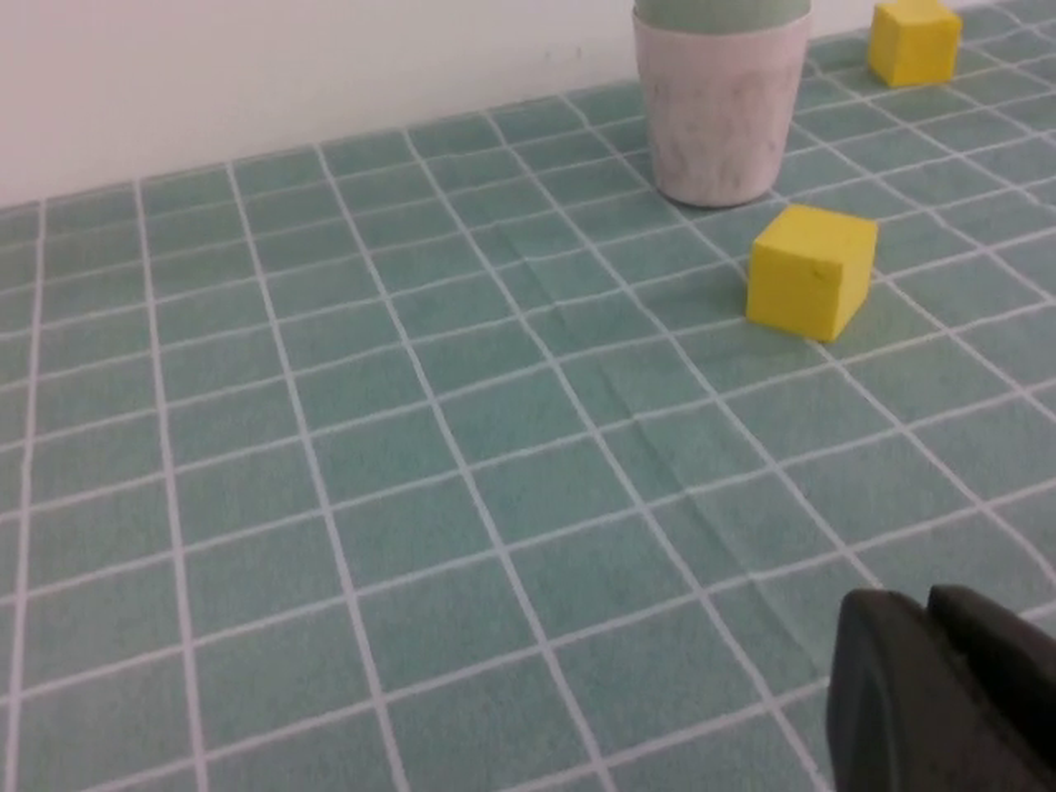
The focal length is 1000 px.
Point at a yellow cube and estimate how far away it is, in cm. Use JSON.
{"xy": [812, 259], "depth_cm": 38.2}
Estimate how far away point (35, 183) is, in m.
0.560
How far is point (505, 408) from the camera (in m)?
0.384
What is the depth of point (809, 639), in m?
0.290
